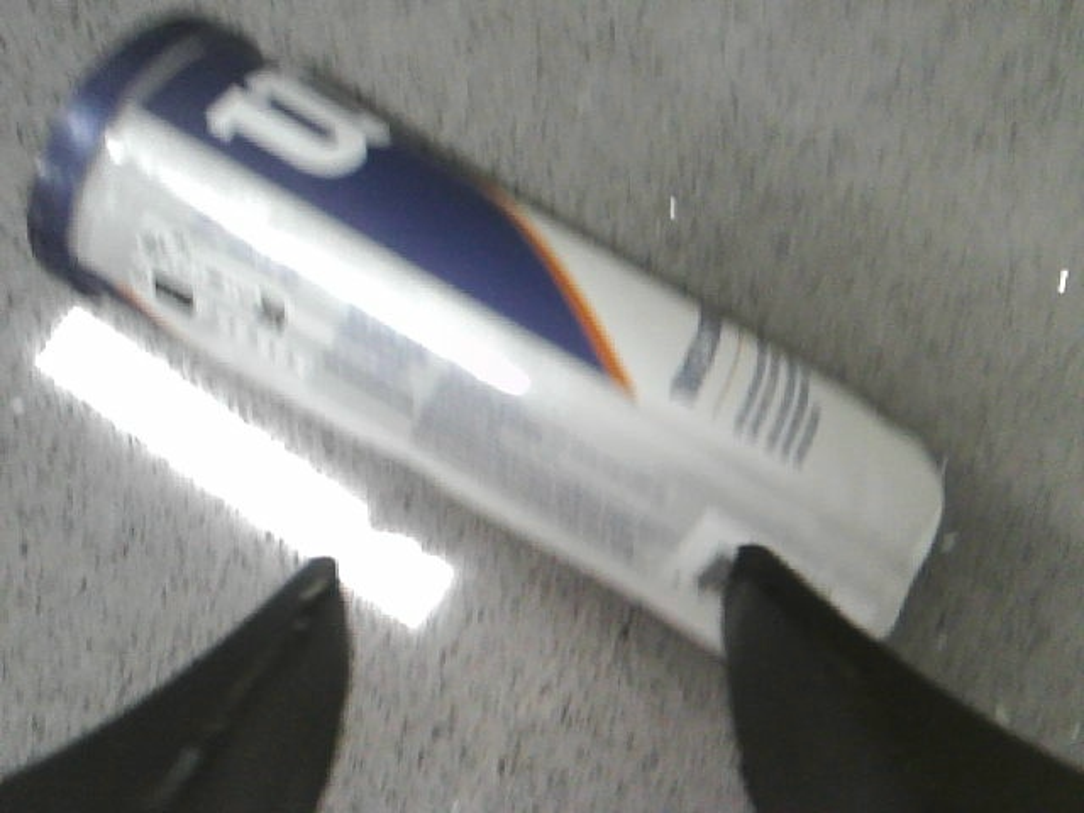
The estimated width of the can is 6.6 centimetres.
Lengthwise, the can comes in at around 20.7 centimetres.
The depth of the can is 17.6 centimetres.
